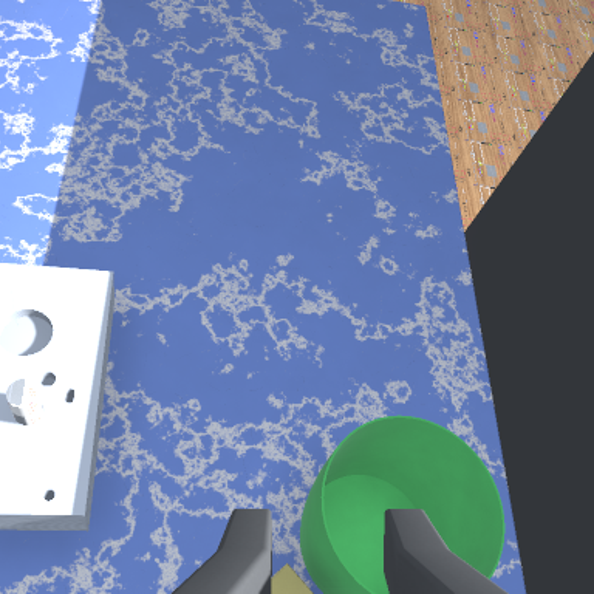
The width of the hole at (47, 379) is 1 centimeter.
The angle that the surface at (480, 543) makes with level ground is 88 degrees.
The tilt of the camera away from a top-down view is 33 degrees.
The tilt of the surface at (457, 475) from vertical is 3 degrees.
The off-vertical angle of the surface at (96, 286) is 90 degrees.
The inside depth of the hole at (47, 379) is 1 centimeter.
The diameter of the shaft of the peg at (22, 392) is 2 centimeters.
